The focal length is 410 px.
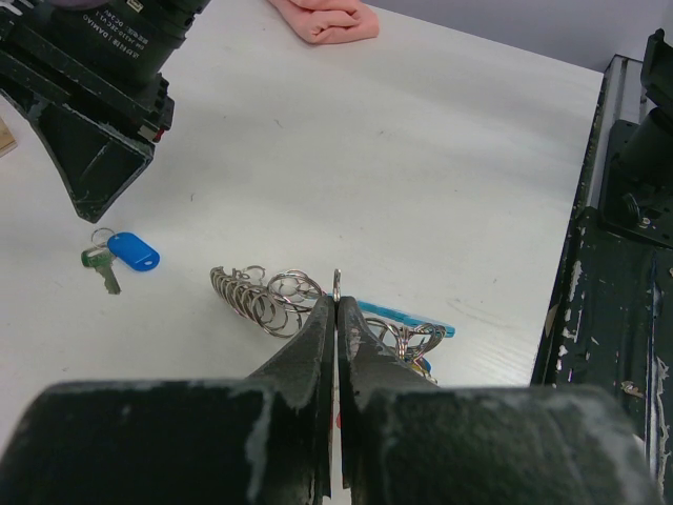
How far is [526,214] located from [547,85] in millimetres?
266

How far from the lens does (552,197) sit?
400 millimetres

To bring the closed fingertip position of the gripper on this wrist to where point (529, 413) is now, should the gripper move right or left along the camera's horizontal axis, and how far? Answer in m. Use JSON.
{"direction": "right", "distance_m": 0.017}

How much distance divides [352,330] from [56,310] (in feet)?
0.880

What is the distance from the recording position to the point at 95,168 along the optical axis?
0.255 meters

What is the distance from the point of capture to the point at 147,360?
0.265 m

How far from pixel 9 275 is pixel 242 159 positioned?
8.18 inches

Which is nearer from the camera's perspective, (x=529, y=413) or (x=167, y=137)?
(x=529, y=413)

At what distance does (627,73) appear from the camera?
1.907 feet

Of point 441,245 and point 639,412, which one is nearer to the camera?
point 639,412

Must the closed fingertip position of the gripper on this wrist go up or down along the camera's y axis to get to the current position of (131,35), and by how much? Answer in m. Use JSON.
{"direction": "up", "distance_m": 0.132}

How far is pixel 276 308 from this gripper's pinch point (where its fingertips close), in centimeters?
15.5

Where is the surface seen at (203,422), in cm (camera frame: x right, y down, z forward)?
(-1.1, 1.3, 3.2)

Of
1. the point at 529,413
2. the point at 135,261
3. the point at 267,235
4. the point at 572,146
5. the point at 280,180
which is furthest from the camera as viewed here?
the point at 572,146

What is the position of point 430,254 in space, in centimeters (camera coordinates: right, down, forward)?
(7.3, 0.2, 34.1)

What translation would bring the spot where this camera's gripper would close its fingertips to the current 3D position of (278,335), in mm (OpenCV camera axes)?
(-42, 38, 133)

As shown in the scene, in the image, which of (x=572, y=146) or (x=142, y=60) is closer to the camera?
(x=142, y=60)

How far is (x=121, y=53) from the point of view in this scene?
21.5 centimetres

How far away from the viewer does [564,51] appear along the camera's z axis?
0.642 m

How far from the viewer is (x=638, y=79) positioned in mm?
572

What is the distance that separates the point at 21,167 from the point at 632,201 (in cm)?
57.0

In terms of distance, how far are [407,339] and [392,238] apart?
0.098m

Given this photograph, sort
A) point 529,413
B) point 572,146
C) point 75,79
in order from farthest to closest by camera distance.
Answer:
point 572,146, point 75,79, point 529,413

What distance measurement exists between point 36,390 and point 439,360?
0.255 m

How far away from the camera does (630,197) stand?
0.391 m

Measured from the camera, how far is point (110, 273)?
305 mm

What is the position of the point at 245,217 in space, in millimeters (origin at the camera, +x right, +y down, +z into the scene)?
(-83, -29, 351)
